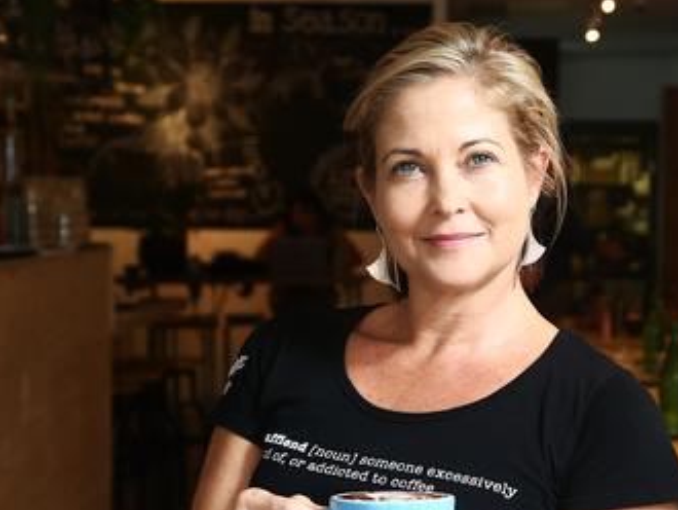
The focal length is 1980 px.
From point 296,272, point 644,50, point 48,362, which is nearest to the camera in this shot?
point 48,362

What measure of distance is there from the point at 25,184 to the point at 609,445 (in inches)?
235

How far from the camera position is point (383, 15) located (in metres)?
15.3

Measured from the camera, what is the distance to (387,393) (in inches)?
77.7

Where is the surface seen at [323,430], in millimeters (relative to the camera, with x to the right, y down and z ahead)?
(-15, 173, 1955)

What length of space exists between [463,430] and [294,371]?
0.74 feet

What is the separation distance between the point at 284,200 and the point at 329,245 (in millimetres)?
2070

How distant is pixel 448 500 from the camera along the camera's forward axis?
5.33 ft

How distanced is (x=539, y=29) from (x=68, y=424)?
43.9 ft

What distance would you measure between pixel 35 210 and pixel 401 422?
582 cm

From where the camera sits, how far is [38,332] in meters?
7.00

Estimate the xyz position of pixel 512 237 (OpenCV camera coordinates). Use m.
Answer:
(0.17, -0.02, 1.93)

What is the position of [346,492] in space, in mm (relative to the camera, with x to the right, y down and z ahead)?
(7, 225, 1874)

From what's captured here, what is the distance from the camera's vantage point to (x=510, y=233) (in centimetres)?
192

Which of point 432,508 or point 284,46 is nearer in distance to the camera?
point 432,508

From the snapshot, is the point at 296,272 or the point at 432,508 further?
the point at 296,272

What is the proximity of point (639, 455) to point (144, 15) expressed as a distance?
6825 mm

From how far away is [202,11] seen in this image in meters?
15.1

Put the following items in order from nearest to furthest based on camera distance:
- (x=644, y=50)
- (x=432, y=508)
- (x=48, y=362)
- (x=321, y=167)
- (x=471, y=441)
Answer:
(x=432, y=508), (x=471, y=441), (x=48, y=362), (x=321, y=167), (x=644, y=50)

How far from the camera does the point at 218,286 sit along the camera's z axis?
15.0 m

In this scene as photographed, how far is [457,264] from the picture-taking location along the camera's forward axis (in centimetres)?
191

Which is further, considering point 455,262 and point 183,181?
point 183,181

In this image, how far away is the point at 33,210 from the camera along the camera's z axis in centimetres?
754
